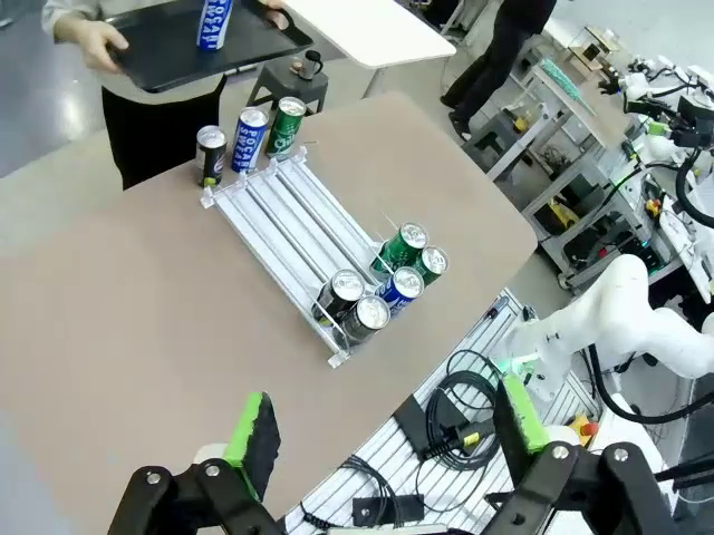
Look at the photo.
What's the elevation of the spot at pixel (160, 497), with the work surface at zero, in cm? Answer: approx. 50.1cm
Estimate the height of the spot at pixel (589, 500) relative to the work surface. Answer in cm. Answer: approx. 54.5cm
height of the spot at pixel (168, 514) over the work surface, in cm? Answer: approx. 50.0cm
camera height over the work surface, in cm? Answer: approx. 61.5cm
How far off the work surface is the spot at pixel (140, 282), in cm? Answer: approx. 0.0cm
